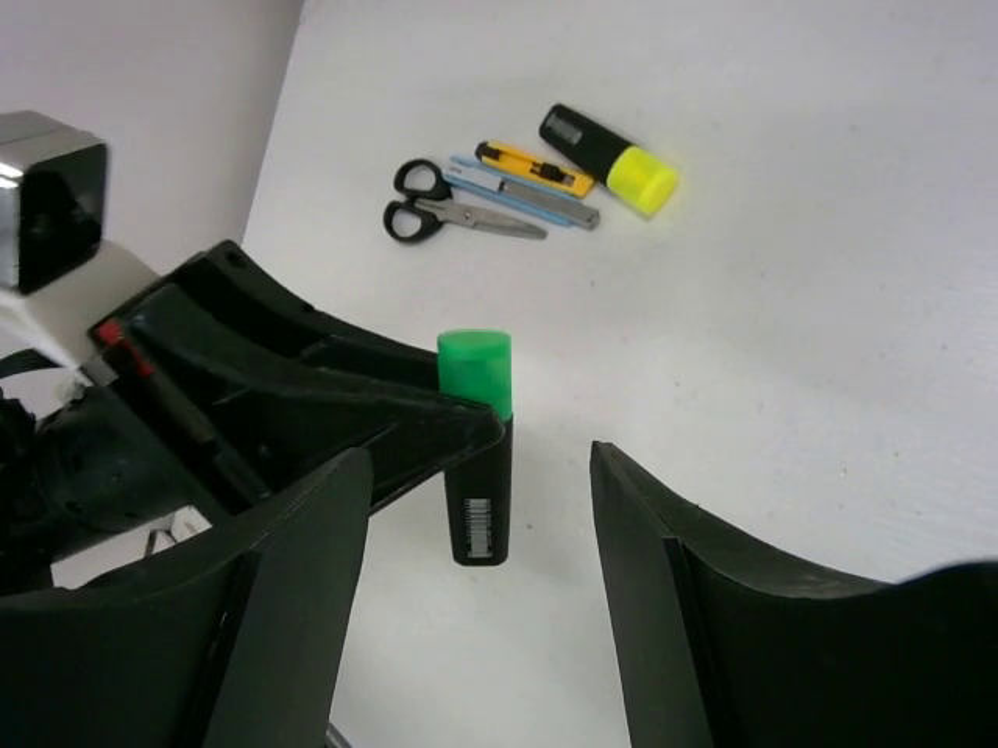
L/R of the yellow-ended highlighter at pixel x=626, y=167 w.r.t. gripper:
right
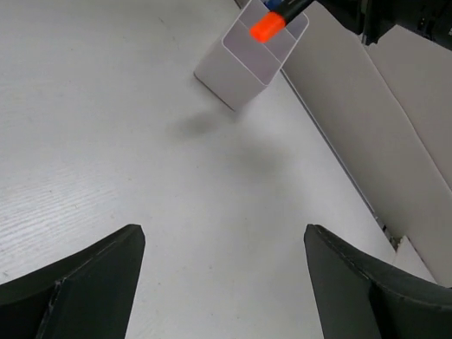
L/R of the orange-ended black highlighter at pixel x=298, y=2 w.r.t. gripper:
right
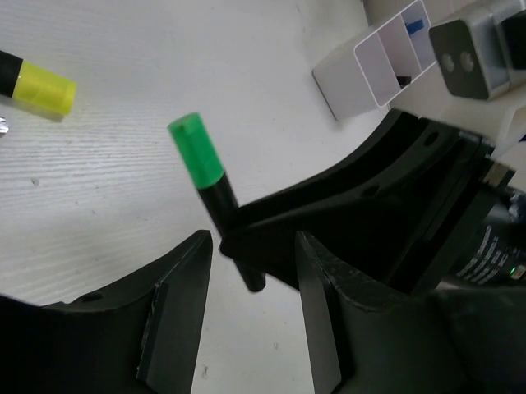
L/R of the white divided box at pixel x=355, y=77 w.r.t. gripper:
right
